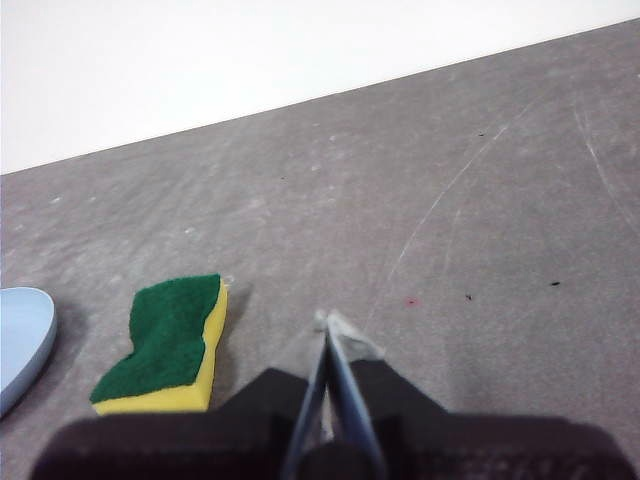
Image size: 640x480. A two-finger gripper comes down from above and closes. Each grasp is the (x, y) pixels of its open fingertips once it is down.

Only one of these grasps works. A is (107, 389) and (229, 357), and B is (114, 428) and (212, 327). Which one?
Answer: A

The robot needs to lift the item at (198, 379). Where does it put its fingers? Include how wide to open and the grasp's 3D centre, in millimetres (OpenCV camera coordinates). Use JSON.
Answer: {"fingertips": [[98, 413], [225, 360]], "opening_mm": 85, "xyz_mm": [-107, 96, 293]}

